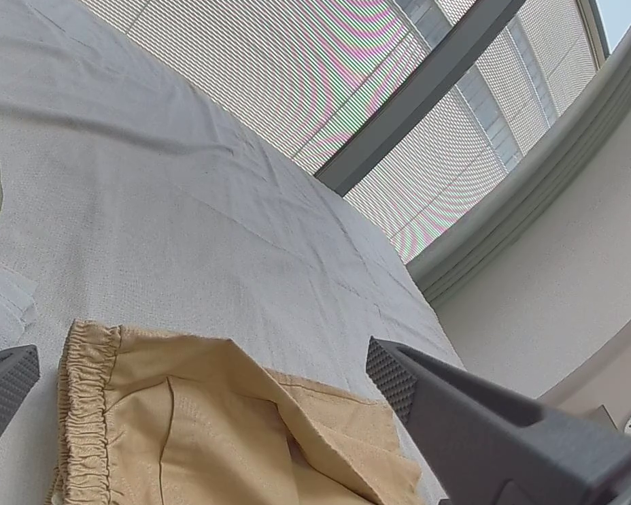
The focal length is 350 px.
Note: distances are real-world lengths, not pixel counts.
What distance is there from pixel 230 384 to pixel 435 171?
1597 mm

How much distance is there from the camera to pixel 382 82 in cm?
139.1

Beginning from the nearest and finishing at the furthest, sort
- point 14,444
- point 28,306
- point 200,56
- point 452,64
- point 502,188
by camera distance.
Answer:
point 14,444 → point 28,306 → point 200,56 → point 452,64 → point 502,188

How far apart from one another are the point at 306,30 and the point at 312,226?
749mm

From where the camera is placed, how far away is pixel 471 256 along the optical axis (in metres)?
2.005

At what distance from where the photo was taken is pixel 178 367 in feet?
0.800

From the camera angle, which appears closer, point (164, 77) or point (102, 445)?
point (102, 445)

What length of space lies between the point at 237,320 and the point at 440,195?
1.584 m

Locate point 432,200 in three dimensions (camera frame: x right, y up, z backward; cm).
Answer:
(58.2, 23.8, -178.5)

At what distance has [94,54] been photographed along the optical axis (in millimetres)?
538

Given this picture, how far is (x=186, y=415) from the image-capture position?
23.5cm

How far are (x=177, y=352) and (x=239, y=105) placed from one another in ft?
3.862

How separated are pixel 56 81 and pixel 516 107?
6.183 ft

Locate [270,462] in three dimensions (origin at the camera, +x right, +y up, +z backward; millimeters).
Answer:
(-27, -177, -286)

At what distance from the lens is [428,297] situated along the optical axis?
208.5 cm

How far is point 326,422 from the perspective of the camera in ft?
1.390

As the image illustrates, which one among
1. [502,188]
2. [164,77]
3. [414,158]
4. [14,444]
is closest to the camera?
[14,444]

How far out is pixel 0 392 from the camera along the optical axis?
2.25 inches

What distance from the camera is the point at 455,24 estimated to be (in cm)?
132.9

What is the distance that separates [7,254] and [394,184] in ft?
5.194

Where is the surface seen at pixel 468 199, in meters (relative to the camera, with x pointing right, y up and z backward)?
(0.808, 0.244, -1.863)

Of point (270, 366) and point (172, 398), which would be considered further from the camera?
point (270, 366)

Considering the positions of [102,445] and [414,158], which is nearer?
[102,445]
